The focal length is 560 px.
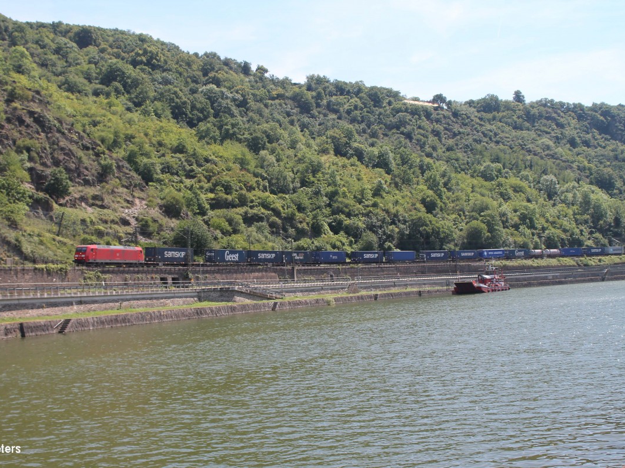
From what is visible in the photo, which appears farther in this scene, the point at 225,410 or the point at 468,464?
the point at 225,410

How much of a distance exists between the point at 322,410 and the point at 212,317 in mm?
37989

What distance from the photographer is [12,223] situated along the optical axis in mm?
68365

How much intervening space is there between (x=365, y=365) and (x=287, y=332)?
15.0 meters

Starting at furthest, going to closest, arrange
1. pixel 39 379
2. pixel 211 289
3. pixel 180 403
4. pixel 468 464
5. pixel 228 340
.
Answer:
1. pixel 211 289
2. pixel 228 340
3. pixel 39 379
4. pixel 180 403
5. pixel 468 464

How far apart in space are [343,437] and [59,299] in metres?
39.3

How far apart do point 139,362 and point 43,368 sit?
5416mm

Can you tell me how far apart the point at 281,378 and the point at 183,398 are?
565 cm

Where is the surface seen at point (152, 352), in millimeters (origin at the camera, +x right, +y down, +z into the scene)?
(-10914, 8100, 37686)

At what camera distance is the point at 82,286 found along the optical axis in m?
59.8

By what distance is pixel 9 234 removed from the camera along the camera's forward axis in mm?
62269

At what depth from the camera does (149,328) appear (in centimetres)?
5029

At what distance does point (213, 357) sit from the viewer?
3550 cm

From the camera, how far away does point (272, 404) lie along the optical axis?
2456 cm

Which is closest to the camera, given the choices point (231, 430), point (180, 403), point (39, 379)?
point (231, 430)

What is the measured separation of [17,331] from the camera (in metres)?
43.7

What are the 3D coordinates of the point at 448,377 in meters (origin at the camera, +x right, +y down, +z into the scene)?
(6.94, 7.35, 28.54)

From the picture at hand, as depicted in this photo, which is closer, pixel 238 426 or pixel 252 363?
pixel 238 426

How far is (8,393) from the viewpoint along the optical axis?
1046 inches

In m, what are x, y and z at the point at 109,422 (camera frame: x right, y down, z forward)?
(-8.25, 7.65, 22.38)

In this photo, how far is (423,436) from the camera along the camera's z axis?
2009 centimetres

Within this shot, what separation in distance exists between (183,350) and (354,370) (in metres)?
13.7

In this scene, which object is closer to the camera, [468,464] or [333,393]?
[468,464]
